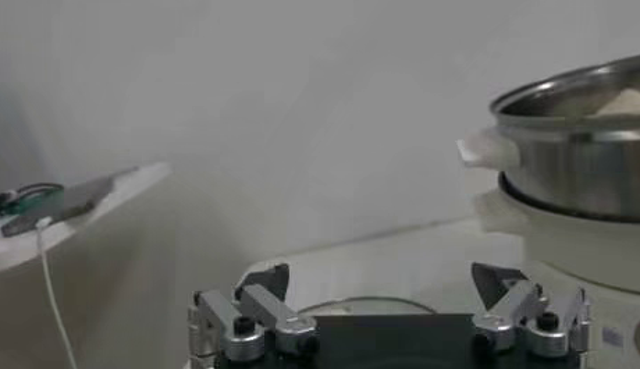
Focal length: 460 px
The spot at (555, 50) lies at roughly 0.650m from the camera.
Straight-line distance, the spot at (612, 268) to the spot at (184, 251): 0.699m.
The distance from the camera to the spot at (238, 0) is 0.705m.
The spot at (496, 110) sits 0.409m from the camera.
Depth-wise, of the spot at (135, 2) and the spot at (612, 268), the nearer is the spot at (612, 268).
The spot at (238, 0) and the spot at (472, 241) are 0.509m apart.
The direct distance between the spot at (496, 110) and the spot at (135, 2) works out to 0.598m.
